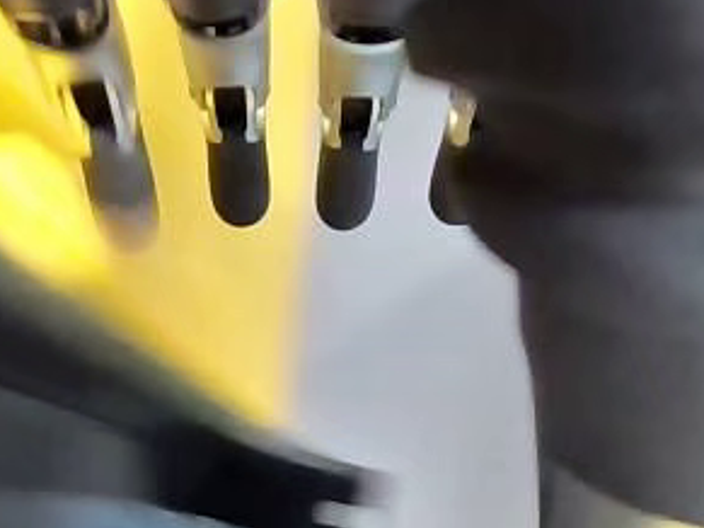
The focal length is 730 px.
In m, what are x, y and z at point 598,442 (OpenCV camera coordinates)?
(0.026, 0.019, 0.075)

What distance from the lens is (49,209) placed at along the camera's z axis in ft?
0.58

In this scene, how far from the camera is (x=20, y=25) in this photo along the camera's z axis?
0.10 meters

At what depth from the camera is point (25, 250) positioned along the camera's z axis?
0.17 meters

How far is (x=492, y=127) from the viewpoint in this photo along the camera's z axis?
0.07 m

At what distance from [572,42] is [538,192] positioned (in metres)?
0.01

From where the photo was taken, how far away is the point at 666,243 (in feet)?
0.21

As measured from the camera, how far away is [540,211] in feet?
0.23

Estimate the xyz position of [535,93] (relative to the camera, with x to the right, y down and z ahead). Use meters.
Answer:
(0.016, -0.014, 0.068)

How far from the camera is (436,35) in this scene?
73 mm

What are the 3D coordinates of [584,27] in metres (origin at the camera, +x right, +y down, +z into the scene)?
(0.018, -0.018, 0.062)

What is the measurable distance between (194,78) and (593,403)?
105mm

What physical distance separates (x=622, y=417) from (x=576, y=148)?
0.088 ft

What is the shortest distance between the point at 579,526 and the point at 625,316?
32 millimetres

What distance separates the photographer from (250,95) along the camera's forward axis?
0.15m

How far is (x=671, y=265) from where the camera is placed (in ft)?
0.21
